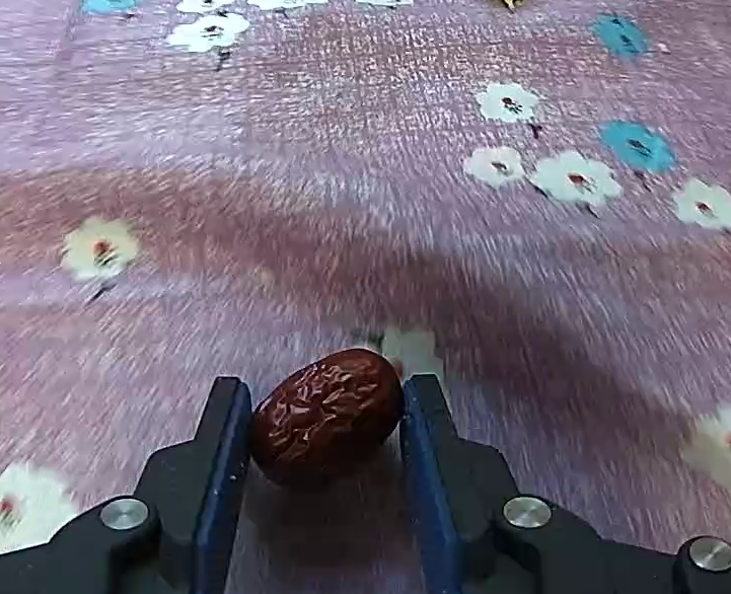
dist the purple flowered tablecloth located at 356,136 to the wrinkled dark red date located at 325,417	9 centimetres
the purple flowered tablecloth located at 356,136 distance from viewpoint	17 centimetres
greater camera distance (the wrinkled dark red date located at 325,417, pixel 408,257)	pixel 408,257
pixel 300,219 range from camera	15 centimetres
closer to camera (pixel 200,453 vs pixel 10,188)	pixel 200,453
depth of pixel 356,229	15 centimetres
